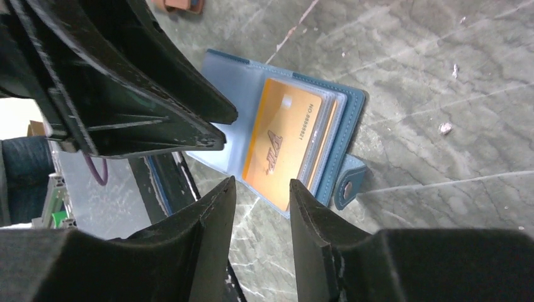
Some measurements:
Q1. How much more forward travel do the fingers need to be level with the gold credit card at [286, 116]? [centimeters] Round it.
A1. 6 cm.

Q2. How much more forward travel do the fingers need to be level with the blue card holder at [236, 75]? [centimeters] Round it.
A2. 11 cm.

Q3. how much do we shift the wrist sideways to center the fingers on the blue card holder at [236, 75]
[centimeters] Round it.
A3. Left: 2 cm.

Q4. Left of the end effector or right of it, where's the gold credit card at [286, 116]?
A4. Right.

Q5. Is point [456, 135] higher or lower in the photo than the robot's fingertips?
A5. Higher.

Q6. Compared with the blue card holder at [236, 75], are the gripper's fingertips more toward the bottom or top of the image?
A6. Bottom.

